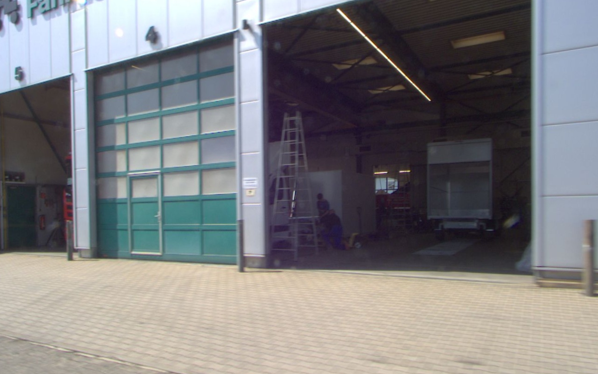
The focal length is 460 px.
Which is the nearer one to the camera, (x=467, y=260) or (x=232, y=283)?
(x=232, y=283)

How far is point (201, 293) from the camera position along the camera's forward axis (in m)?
6.97

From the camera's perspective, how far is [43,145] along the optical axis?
668 inches

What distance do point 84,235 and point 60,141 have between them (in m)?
7.73

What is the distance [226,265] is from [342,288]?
3.48 m

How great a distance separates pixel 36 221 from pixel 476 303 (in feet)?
52.2

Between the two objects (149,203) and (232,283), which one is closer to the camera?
(232,283)

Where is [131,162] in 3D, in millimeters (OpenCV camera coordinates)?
(-4221, -597, 11250)

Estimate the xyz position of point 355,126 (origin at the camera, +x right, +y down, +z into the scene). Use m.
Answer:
(3.61, -3.74, 30.52)

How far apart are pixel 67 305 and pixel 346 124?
2708 centimetres

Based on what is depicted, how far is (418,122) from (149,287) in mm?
24951

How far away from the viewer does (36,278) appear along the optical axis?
853 centimetres

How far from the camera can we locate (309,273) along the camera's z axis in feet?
27.8

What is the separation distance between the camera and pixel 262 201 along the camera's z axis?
9.18 meters

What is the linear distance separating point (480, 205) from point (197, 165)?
45.4 feet

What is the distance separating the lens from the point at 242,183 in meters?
9.42

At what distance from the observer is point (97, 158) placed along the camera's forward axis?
38.8 feet

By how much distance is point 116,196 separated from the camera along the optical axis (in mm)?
11490

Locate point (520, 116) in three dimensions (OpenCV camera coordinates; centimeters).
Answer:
(1245, -377, 2729)

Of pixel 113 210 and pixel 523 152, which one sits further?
pixel 523 152

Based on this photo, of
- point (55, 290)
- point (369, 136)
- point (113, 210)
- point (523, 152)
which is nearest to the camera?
point (55, 290)

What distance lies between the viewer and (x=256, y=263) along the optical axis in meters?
9.32

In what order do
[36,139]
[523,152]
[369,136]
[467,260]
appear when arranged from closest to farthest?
1. [467,260]
2. [36,139]
3. [523,152]
4. [369,136]
